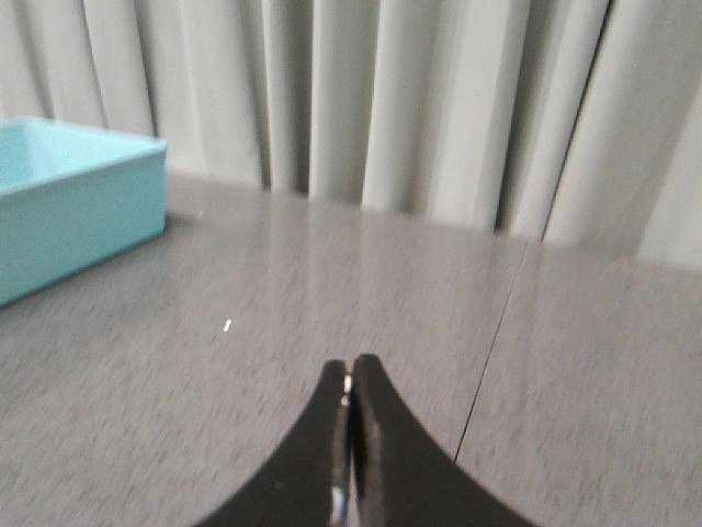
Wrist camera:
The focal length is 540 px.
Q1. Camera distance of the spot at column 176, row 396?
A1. 38.3 centimetres.

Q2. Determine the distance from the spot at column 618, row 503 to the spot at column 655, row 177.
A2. 45.2 centimetres.

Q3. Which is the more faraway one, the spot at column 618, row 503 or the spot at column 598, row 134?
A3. The spot at column 598, row 134.

